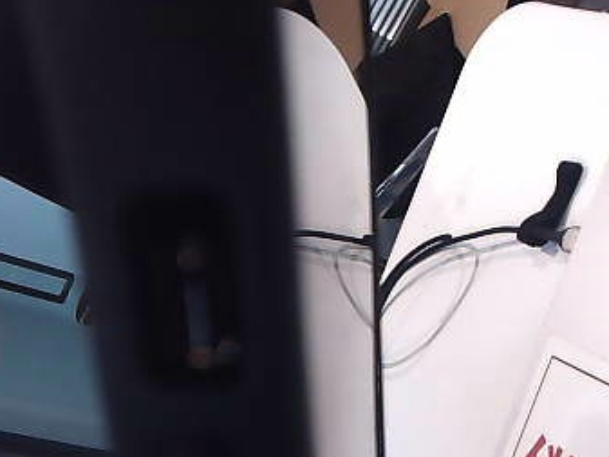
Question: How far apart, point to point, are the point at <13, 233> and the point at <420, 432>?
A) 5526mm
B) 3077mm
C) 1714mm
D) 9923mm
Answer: B)

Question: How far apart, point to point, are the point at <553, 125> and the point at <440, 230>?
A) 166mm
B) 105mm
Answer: B)

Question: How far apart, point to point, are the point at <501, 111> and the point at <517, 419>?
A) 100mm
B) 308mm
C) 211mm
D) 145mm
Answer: C)

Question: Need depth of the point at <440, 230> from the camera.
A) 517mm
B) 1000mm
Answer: A)

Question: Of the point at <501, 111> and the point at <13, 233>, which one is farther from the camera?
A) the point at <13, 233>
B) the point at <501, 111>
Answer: A)

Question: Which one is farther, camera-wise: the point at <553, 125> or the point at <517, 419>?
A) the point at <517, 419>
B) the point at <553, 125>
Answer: B)

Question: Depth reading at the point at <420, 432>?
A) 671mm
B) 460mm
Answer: B)

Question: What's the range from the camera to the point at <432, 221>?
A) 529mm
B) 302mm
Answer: A)

